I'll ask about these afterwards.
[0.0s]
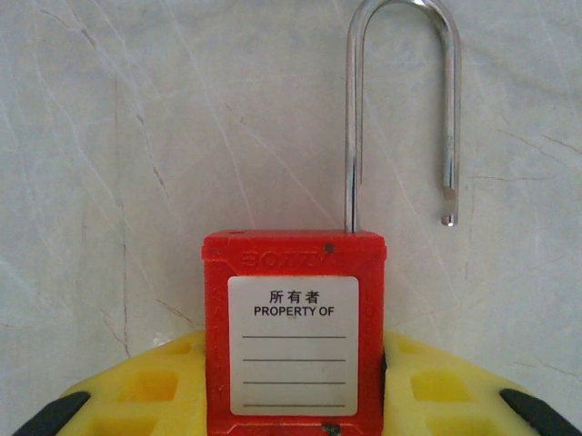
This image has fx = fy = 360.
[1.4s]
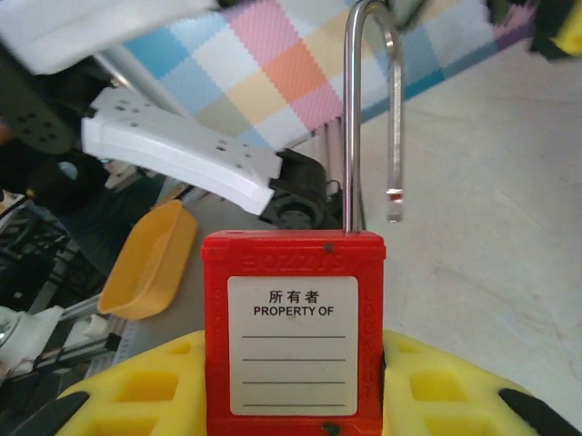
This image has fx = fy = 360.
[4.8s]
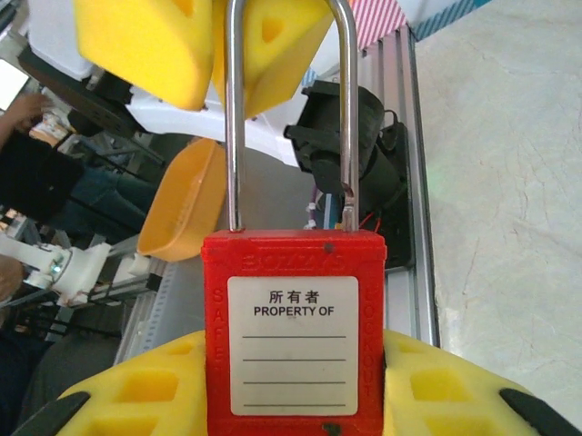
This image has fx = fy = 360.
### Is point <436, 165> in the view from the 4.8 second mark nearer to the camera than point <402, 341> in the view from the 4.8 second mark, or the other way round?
Comparing point <402, 341> in the view from the 4.8 second mark with point <436, 165> in the view from the 4.8 second mark, the nearer to the camera is point <402, 341> in the view from the 4.8 second mark.

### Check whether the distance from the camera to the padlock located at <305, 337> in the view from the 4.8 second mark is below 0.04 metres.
no

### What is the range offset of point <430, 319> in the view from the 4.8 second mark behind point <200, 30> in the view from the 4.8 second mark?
The extra depth of point <430, 319> in the view from the 4.8 second mark over point <200, 30> in the view from the 4.8 second mark is 0.245 metres.

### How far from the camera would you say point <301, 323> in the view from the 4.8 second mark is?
Along the camera's viewing axis, point <301, 323> in the view from the 4.8 second mark is 0.073 metres out.

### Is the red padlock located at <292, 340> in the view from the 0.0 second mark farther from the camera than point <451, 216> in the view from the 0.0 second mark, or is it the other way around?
Of the red padlock located at <292, 340> in the view from the 0.0 second mark and point <451, 216> in the view from the 0.0 second mark, the one with the larger depth is point <451, 216> in the view from the 0.0 second mark.

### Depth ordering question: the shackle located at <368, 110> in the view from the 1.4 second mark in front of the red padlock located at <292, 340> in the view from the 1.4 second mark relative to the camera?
no

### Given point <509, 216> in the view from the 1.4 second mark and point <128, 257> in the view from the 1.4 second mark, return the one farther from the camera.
Of point <509, 216> in the view from the 1.4 second mark and point <128, 257> in the view from the 1.4 second mark, the camera is farther from point <128, 257> in the view from the 1.4 second mark.

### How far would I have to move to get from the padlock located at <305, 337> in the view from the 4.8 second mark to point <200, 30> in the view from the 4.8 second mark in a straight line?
The 3D distance between the padlock located at <305, 337> in the view from the 4.8 second mark and point <200, 30> in the view from the 4.8 second mark comes to 0.063 metres.

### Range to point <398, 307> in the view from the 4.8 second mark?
The distance from the camera to point <398, 307> in the view from the 4.8 second mark is 0.337 metres.

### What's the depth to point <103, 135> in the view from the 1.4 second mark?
Measured from the camera, point <103, 135> in the view from the 1.4 second mark is 0.339 metres away.

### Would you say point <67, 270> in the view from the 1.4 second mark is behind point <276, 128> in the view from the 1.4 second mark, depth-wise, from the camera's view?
yes

